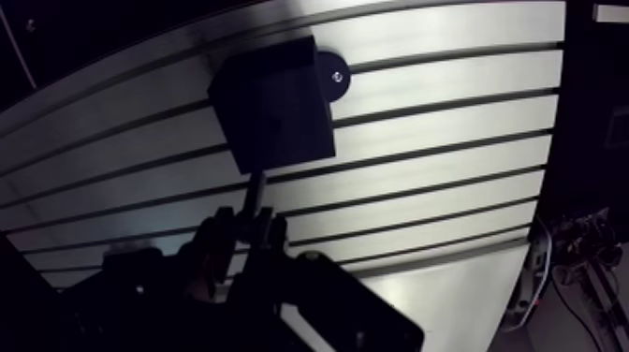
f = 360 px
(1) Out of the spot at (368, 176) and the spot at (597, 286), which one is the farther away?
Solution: The spot at (597, 286)
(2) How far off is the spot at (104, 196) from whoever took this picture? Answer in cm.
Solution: Approx. 38cm
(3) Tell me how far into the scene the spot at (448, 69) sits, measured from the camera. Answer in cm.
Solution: Approx. 29cm
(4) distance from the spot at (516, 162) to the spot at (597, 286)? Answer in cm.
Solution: Approx. 201cm
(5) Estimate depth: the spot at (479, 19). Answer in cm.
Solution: Approx. 26cm
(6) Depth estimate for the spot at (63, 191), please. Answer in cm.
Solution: Approx. 37cm
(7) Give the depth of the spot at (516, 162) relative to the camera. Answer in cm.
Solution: Approx. 35cm
